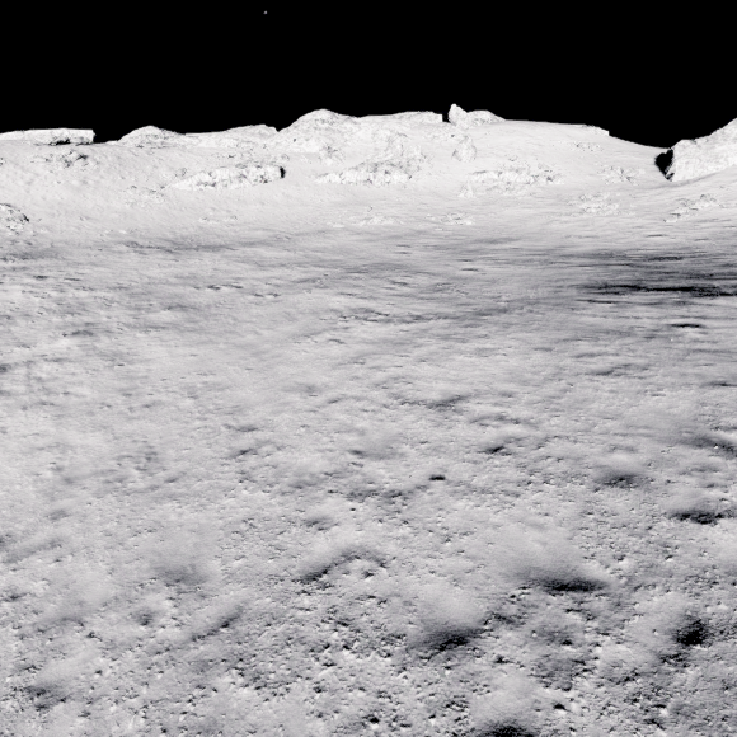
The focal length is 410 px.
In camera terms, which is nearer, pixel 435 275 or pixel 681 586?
pixel 681 586

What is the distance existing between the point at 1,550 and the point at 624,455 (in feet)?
39.4

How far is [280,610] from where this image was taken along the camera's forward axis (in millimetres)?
6086

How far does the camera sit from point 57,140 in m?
48.5

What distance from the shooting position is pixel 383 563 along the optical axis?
6.44m

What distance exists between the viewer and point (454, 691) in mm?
4680

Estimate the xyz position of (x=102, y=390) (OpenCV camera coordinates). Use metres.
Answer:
(-8.73, 0.71, 13.50)

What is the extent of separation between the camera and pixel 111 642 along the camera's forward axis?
20.1ft

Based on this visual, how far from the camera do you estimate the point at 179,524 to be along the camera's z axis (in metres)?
8.03

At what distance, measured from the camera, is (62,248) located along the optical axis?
31027 millimetres

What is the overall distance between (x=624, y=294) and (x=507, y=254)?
12191 mm

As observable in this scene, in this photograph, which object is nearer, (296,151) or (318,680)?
(318,680)

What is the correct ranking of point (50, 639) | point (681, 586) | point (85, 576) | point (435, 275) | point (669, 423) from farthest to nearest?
1. point (435, 275)
2. point (669, 423)
3. point (85, 576)
4. point (50, 639)
5. point (681, 586)

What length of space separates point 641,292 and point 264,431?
15.3 meters

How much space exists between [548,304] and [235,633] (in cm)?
1456

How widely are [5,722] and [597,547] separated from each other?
8.25 meters

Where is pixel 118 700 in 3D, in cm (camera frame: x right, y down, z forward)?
(-321, 427, 537)

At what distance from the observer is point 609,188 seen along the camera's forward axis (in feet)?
141

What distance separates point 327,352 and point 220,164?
4813 centimetres

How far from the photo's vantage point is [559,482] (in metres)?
7.19

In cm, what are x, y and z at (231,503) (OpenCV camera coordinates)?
(-276, 272, 832)

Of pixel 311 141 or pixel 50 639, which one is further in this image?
pixel 311 141

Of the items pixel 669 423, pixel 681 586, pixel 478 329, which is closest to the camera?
pixel 681 586
